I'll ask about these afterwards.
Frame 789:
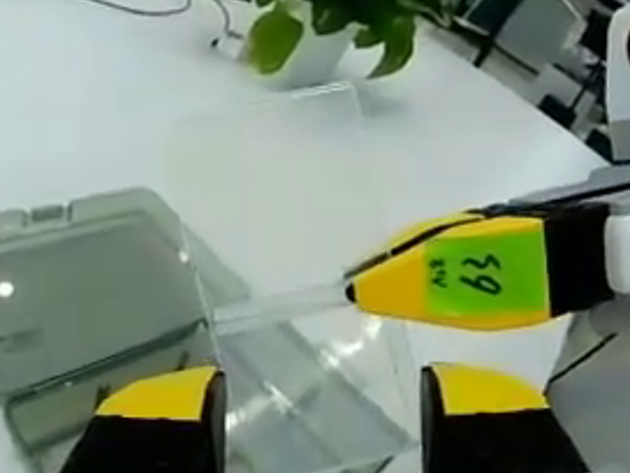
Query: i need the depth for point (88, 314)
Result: about 9.2in
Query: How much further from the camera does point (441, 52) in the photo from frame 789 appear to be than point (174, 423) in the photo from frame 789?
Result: about 58.4in
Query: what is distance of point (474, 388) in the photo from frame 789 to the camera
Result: about 3.7in
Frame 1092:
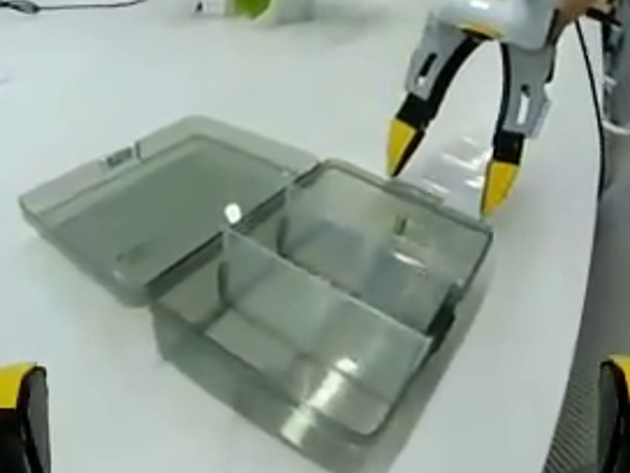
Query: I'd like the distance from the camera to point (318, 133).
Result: about 16.9in
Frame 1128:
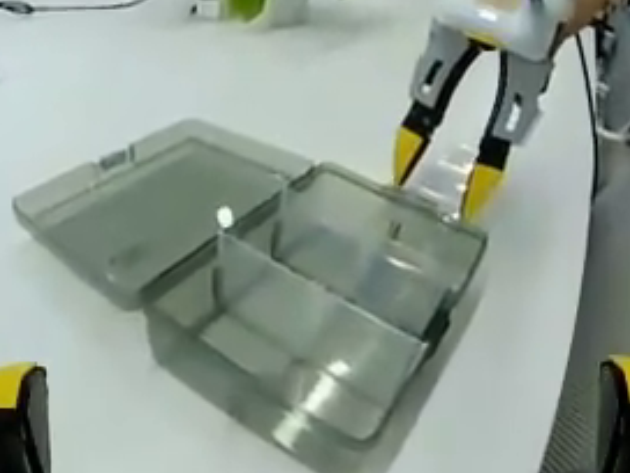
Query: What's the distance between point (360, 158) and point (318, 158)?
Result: about 1.5in
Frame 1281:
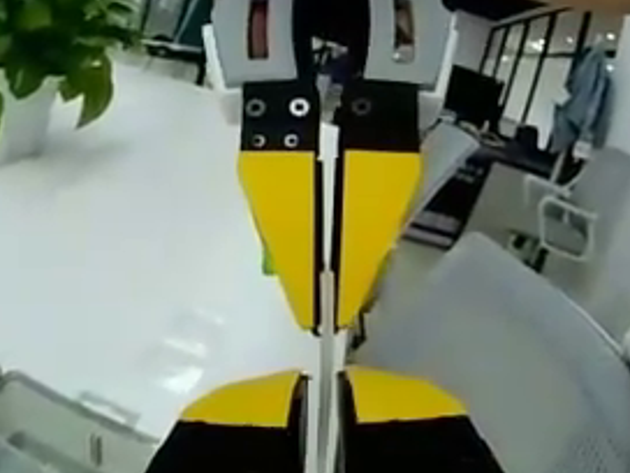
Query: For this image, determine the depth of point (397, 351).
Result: about 14.8in
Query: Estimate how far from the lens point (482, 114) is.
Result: about 134.7in
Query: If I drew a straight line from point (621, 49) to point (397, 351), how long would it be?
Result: about 110.6in
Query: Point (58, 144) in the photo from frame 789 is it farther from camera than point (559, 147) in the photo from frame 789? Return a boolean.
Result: false
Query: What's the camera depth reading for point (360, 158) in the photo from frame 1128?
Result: about 16.2in
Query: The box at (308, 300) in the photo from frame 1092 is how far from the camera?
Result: about 9.1in
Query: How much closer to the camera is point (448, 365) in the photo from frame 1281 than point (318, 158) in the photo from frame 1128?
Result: 3.5in
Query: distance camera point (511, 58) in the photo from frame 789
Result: about 208.2in
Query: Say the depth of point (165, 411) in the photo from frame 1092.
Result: about 8.1in
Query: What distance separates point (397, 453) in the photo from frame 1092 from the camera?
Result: about 8.1in
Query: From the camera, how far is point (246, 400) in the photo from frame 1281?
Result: about 3.8in
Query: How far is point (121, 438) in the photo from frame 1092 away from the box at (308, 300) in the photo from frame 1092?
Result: about 4.3in
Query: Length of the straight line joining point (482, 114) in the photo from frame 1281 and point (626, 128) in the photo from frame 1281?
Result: about 56.5in
